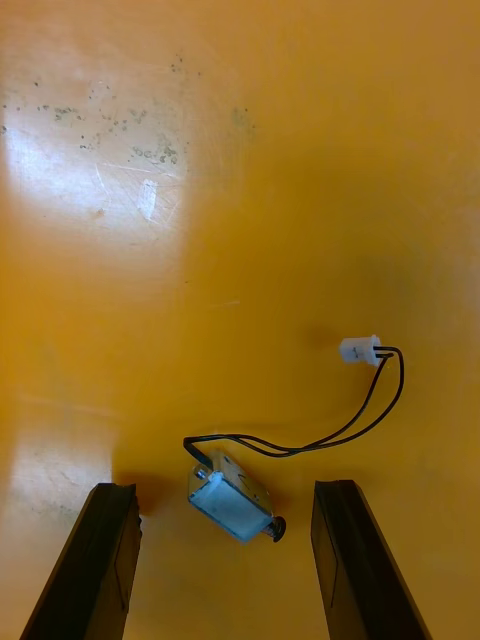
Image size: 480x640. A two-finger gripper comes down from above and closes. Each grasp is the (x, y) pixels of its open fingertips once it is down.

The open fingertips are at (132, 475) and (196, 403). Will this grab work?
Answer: No

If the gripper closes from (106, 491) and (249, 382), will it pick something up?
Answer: No

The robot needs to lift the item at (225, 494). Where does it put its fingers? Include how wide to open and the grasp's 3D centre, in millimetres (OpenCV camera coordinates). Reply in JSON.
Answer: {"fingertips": [[197, 535], [287, 454]], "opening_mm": 35, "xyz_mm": [3, 50, 105]}

